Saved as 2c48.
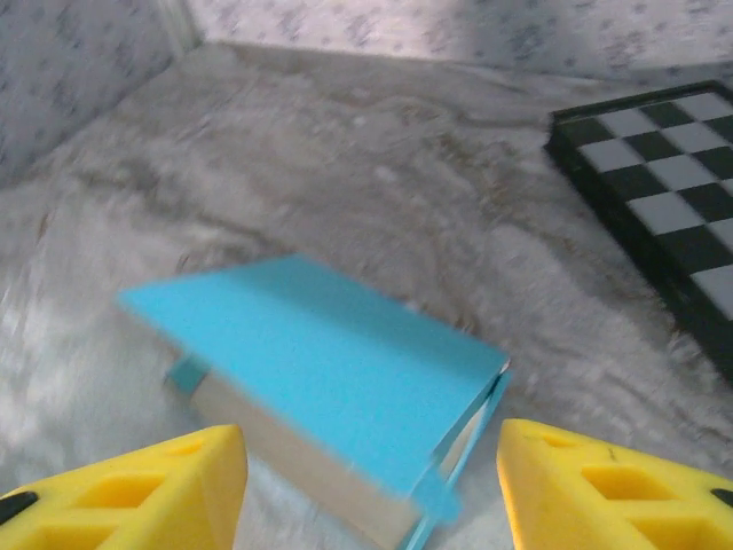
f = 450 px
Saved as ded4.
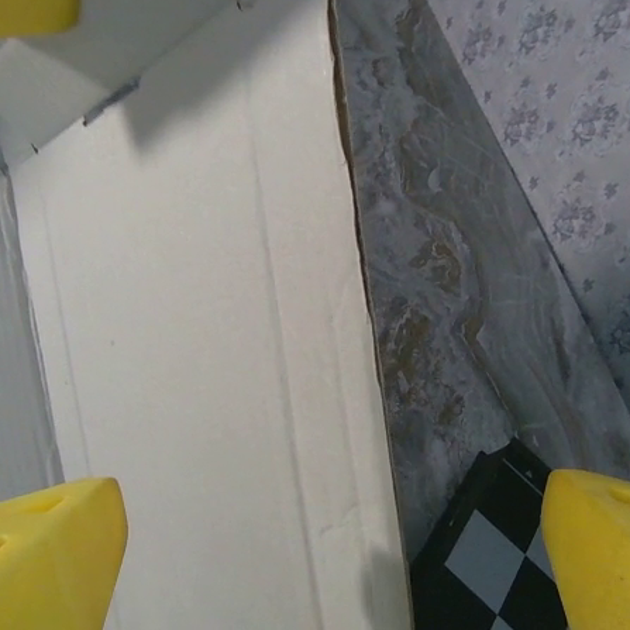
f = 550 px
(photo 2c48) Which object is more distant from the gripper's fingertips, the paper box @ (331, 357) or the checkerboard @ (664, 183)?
the checkerboard
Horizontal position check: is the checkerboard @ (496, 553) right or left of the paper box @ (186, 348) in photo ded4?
right
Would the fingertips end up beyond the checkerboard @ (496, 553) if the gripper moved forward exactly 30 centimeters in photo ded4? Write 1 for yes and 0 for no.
1
